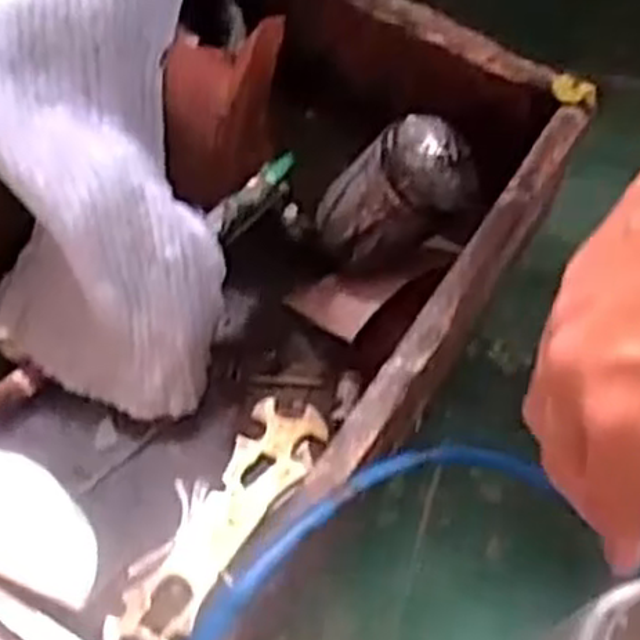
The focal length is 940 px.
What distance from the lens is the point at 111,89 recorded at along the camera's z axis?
48.3 centimetres

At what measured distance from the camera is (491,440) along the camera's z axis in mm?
537

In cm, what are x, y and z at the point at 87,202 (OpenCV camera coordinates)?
(-11.4, -5.6, 45.9)

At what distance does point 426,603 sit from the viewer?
0.483 m

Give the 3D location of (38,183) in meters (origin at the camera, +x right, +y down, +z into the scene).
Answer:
(-0.136, -0.065, 0.453)

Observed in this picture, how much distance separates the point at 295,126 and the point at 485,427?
0.763 ft

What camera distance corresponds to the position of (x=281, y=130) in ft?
2.099

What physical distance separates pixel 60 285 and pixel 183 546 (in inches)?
6.14

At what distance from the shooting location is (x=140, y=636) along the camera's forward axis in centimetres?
44.3

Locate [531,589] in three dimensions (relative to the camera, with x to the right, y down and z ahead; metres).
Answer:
(0.109, 0.140, 0.485)

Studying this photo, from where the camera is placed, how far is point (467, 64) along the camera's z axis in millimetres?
506

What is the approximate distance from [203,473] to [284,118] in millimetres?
254

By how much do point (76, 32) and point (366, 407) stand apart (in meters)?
0.231

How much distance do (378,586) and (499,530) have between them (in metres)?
0.070

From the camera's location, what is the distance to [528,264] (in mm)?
601

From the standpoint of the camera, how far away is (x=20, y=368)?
50.0 cm

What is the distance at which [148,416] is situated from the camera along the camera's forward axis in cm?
49.7

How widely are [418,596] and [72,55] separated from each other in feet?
1.057
